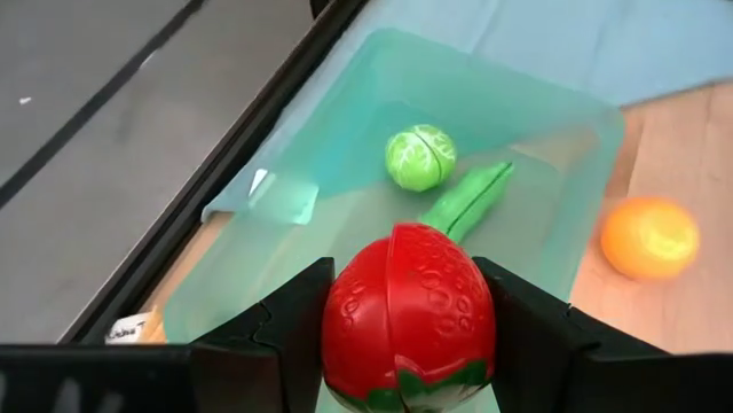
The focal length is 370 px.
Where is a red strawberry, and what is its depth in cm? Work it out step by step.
Position in the image: (408, 321)
Edges: (323, 317), (495, 317)
Size in pixels = 495 − 323 = 172 px
Physical size ≈ 3.8 cm
Depth = focal length × physical size ÷ size in pixels = 370 × 3.8 ÷ 172 = 8.2 cm
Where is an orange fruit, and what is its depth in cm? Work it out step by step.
Position in the image: (648, 239)
Edges: (649, 196), (649, 279)
Size in pixels = 279 − 196 = 83 px
Physical size ≈ 5.4 cm
Depth = focal length × physical size ÷ size in pixels = 370 × 5.4 ÷ 83 = 24.1 cm
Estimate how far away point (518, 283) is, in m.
0.085
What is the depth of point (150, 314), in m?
0.234
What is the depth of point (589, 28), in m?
0.365
